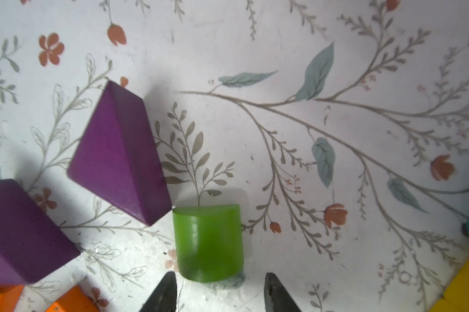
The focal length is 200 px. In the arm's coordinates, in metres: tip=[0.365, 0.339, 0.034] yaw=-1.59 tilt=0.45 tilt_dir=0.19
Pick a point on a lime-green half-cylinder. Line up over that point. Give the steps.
Lime-green half-cylinder: at (207, 227)
Going straight down, the gripper lands at: (221, 285)
Offset right in the picture ≈ -0.006 m
Offset up in the picture ≈ 0.028 m
Picture right, in the arm's axes = (cos(yaw), sin(yaw)) = (cos(-1.59), sin(-1.59)) = (-0.019, -1.000)
Picture up, in the arm's axes = (-sin(yaw), cos(yaw)) = (1.000, -0.019)
Move = offset right × picture right + offset up × picture up = -0.006 × (-0.019, -1.000) + 0.028 × (1.000, -0.019) = (0.028, 0.005) m
Goal = tip + move = (0.365, 0.339) + (0.028, 0.005) = (0.393, 0.344) m
Distance to move = √(0.028² + 0.005²) = 0.028 m
Lined up before the move (within 0.02 m)? 0.028 ≥ 0.02, so no
